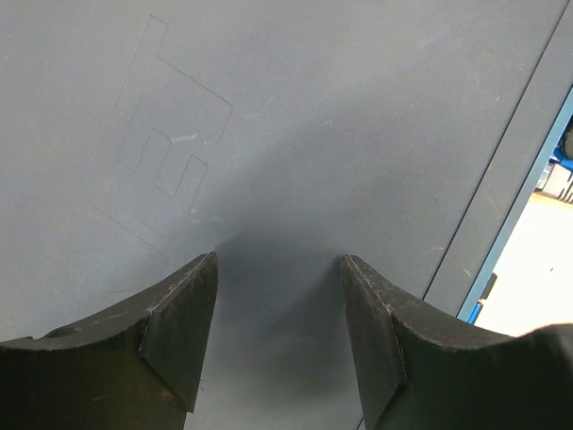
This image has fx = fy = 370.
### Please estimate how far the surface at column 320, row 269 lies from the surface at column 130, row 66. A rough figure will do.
12 centimeters

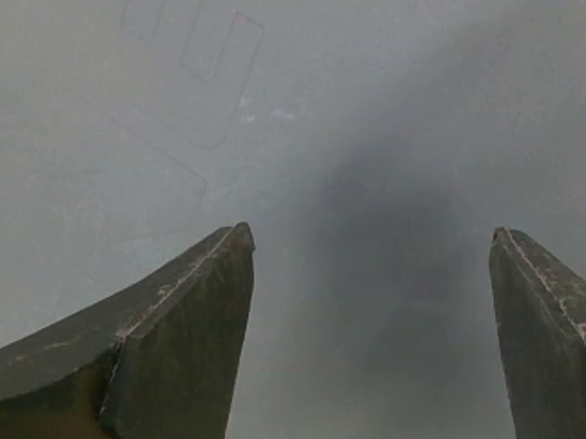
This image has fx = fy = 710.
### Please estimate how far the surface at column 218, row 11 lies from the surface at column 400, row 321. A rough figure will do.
9 centimeters

